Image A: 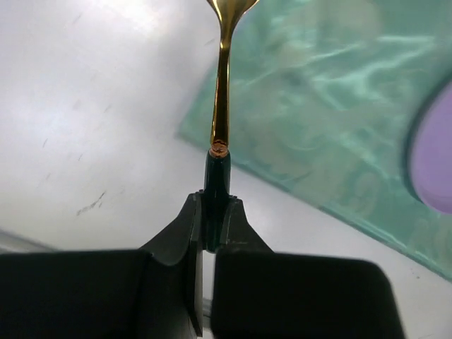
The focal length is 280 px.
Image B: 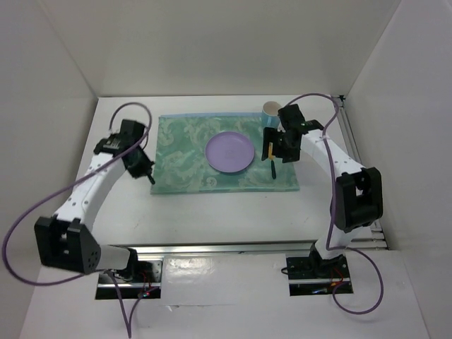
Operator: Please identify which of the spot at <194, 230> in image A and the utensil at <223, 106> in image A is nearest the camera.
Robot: the spot at <194, 230> in image A
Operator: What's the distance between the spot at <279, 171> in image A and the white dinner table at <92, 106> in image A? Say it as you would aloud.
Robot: seven inches
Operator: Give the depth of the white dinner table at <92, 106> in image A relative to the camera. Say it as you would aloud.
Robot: ten inches
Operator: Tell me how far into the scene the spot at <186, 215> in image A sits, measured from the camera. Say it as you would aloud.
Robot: four inches
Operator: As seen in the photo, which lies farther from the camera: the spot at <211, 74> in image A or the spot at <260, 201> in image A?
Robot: the spot at <260, 201> in image A
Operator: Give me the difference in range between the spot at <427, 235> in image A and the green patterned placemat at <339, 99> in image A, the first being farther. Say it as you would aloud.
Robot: four inches
